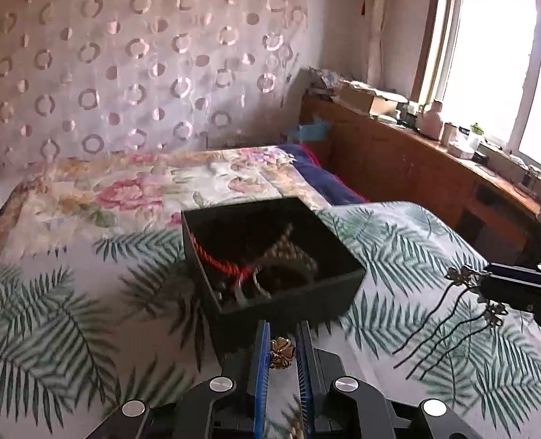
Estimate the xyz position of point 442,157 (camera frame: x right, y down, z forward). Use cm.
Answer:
(84.4, -33.9, 121.5)

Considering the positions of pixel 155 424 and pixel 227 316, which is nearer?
pixel 155 424

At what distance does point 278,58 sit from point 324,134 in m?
0.699

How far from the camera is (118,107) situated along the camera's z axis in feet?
5.305

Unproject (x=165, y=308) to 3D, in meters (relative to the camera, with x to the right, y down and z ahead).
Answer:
(-0.094, 0.077, 0.233)

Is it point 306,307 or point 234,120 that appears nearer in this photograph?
point 306,307

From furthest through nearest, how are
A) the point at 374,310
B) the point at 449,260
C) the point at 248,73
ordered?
the point at 248,73, the point at 449,260, the point at 374,310

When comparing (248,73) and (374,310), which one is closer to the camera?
(374,310)

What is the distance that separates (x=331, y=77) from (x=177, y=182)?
1.529 m

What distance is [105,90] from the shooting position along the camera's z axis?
150.8 cm

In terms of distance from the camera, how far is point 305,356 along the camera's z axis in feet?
0.286

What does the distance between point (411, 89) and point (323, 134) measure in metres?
0.751

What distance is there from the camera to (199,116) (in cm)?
192.4

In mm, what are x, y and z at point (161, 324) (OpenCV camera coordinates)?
(-94, 86, 218)

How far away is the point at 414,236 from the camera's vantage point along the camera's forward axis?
0.389 m

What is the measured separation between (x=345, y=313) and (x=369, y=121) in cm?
163.6

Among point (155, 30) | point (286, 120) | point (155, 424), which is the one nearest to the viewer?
point (155, 424)

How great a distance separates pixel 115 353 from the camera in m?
0.185

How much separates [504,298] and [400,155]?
1509mm

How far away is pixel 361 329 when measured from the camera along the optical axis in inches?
9.36

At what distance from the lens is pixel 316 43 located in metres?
1.948

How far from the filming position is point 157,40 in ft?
4.903

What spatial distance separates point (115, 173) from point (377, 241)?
1.124 meters
